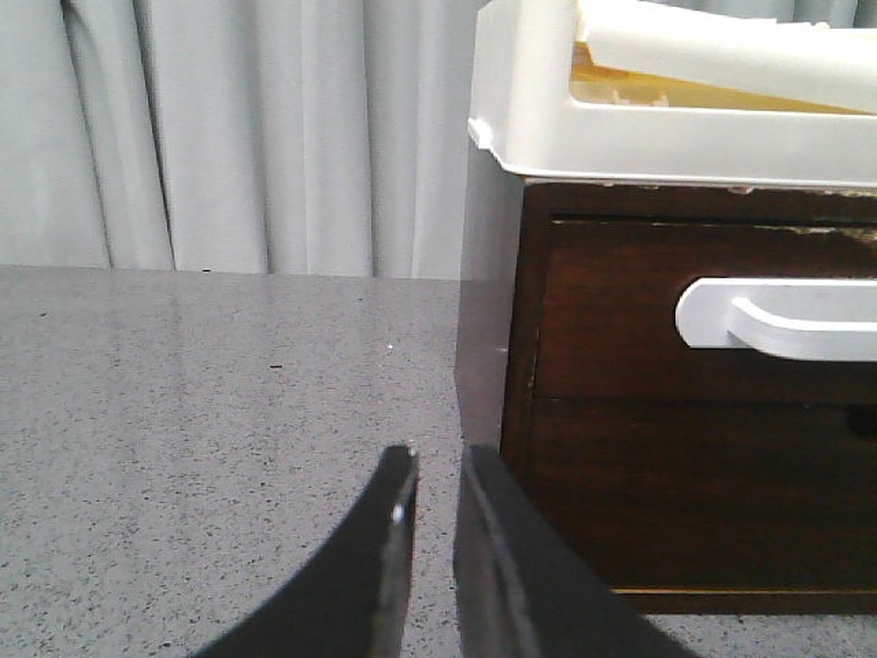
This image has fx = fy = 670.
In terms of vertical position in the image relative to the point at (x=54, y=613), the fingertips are further up.
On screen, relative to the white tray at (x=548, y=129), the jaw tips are lower.
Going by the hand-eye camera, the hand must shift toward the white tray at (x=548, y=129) up.
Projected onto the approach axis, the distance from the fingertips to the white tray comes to 16.8 cm.
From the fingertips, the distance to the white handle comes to 20.7 cm.
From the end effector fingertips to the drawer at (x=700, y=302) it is 19.1 cm.
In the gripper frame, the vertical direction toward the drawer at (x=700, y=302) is down.
